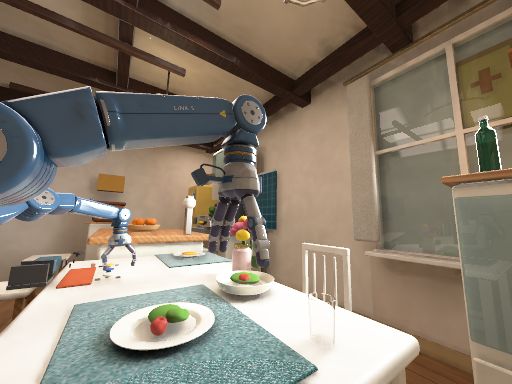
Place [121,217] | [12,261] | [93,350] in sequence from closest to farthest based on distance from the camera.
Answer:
1. [93,350]
2. [121,217]
3. [12,261]

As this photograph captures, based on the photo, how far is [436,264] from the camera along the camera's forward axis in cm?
156.1

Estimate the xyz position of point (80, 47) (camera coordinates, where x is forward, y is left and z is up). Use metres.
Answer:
(2.488, 2.148, 1.768)

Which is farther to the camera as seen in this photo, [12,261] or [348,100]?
[12,261]

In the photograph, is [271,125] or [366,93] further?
[271,125]

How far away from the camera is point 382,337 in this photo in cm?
55.4

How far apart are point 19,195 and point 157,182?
5.026 m

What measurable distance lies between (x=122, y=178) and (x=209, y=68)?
2839 mm

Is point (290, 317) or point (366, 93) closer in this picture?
point (290, 317)

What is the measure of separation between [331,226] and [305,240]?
1.583 feet

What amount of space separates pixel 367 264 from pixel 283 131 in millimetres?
2410

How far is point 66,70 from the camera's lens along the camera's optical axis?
2565mm

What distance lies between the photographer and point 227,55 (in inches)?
90.77

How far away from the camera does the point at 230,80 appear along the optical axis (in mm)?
3007

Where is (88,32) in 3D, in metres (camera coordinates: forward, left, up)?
(1.958, 1.613, 1.536)

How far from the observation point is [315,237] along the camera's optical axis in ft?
9.127

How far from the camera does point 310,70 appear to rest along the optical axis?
2.630 m

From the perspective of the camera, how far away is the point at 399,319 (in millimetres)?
1899

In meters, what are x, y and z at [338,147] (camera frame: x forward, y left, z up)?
(2.632, -1.068, 0.576)

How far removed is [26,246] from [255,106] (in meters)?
5.140

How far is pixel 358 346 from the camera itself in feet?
1.675

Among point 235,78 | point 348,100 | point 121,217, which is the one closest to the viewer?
point 121,217

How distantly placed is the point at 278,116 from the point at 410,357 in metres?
3.685
